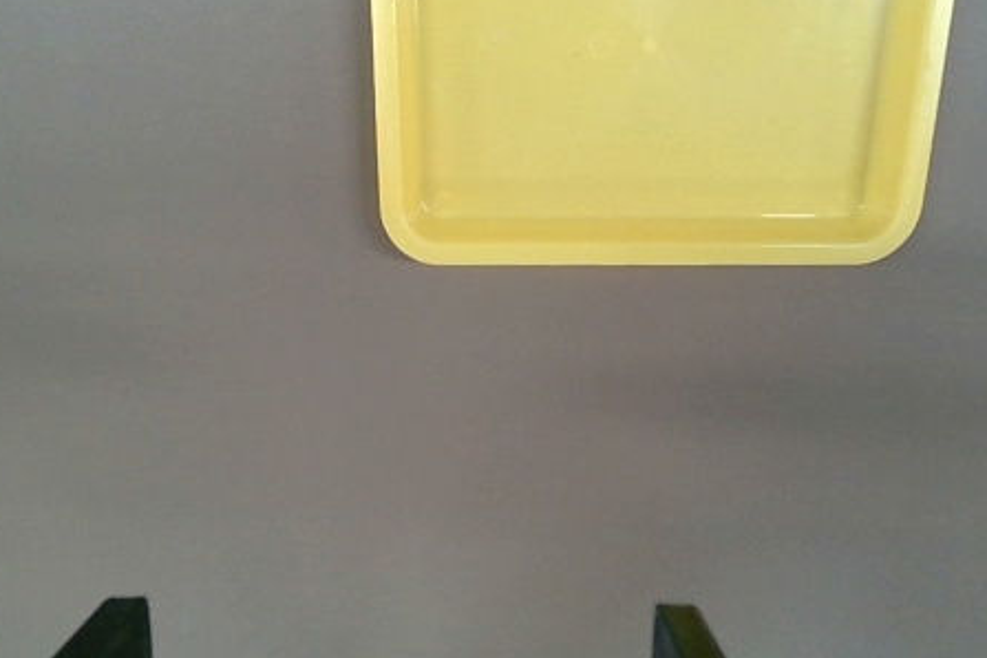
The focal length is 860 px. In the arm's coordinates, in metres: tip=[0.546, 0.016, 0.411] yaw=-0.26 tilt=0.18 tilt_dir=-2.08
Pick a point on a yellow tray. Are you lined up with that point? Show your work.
Yellow tray: pixel (665, 7)
Where the gripper would land: (471, 222)
Error right in the image ≈ 0.119 m
Error up in the image ≈ 0.130 m
Image right, in the arm's axes = (cos(yaw), sin(yaw)) = (cos(-0.26), sin(-0.26)) = (0.966, -0.257)
Image up, in the arm's axes = (-sin(yaw), cos(yaw)) = (0.257, 0.966)
Move = error right * image right + error up * image up = 0.119 * (0.966, -0.257) + 0.130 * (0.257, 0.966) = (0.148, 0.095) m
Target = tip + move = (0.546, 0.016) + (0.148, 0.095) = (0.694, 0.111) m
Length of the move = sqrt(0.148^2 + 0.095^2) = 0.176 m
Lined up (within 0.02 m)? 0.176 >= 0.02, so no
